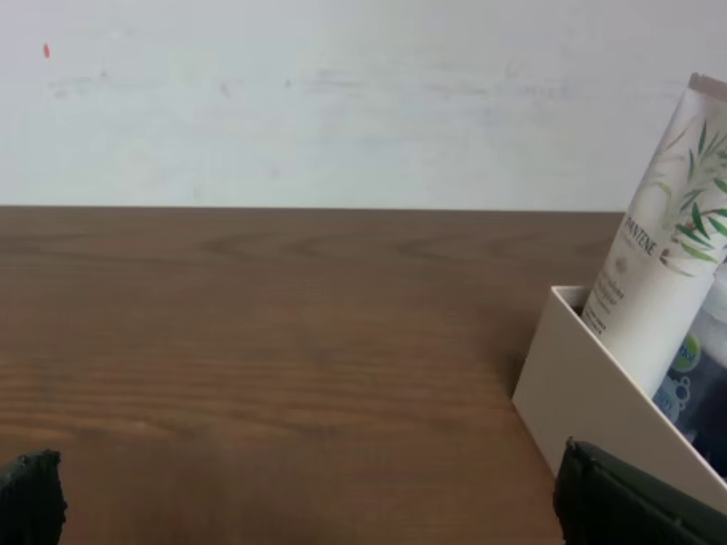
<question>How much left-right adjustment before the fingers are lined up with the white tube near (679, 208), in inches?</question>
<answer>Something like 6.6 in to the right.</answer>
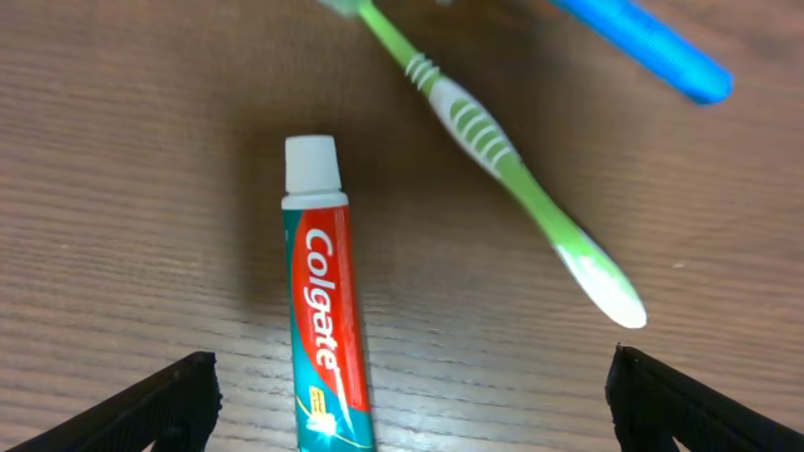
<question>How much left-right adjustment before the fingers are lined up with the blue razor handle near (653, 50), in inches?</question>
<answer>Something like 3.5 in to the right.</answer>
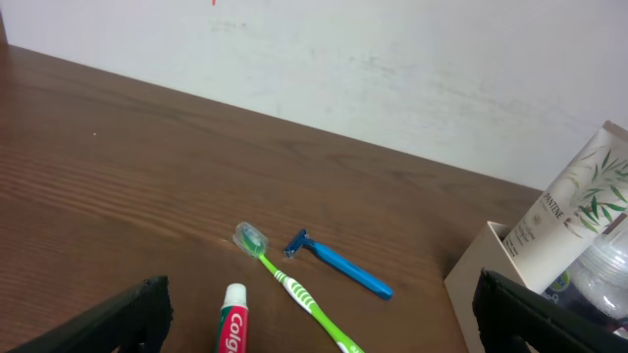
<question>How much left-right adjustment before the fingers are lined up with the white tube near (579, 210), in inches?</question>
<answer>Something like 7.9 in to the right.</answer>
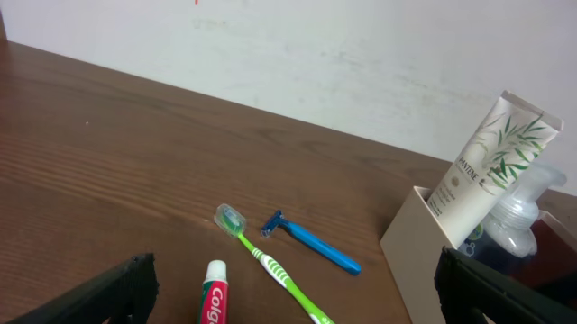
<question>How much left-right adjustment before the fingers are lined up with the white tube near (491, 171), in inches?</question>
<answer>Something like 6.7 in to the right.</answer>
